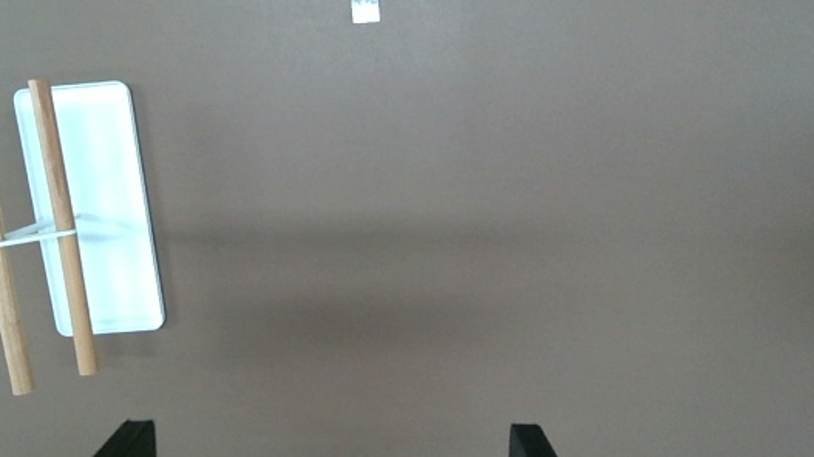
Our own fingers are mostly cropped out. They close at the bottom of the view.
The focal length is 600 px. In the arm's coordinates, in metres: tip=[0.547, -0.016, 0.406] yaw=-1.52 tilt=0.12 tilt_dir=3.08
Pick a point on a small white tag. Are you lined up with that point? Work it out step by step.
Small white tag: pixel (365, 10)
Going straight down, the gripper lands at: (367, 185)
Error right in the image ≈ 0.002 m
Error up in the image ≈ 0.159 m
Image right, in the arm's axes = (cos(yaw), sin(yaw)) = (cos(-1.52), sin(-1.52)) = (0.051, -0.999)
Image up, in the arm's axes = (-sin(yaw), cos(yaw)) = (0.999, 0.051)
Move = error right × image right + error up × image up = 0.002 × (0.051, -0.999) + 0.159 × (0.999, 0.051) = (0.159, 0.006) m
Target = tip + move = (0.547, -0.016) + (0.159, 0.006) = (0.706, -0.010) m
Length of the move = √(0.159² + 0.006²) = 0.159 m
Lined up (within 0.02 m)? 0.159 ≥ 0.02, so no
